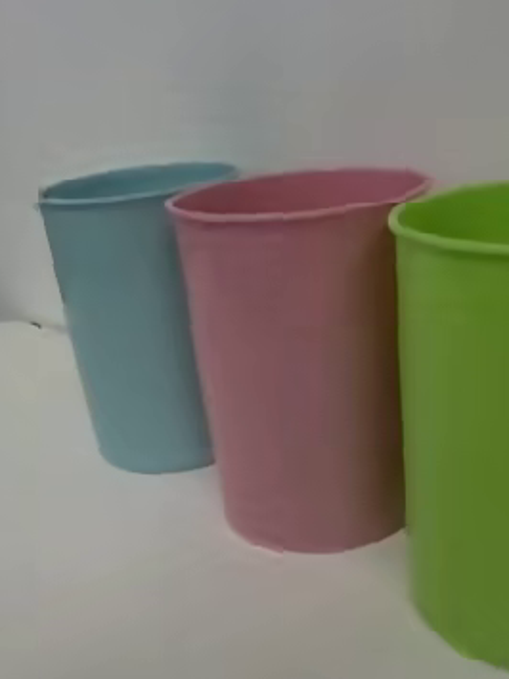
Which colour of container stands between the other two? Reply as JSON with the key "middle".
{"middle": "pink"}

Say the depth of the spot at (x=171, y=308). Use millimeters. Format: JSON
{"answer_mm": 555}

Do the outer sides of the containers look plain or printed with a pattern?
Their outer sides look plain, with no printed pattern.

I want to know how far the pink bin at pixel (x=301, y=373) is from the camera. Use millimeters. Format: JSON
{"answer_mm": 444}

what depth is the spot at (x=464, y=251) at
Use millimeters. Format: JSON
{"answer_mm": 310}

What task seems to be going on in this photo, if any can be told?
No action is visible, so the task can't be told for sure, though the open containers may be set out for sorting or placing things.

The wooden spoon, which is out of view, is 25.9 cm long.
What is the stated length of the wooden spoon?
25.9 cm

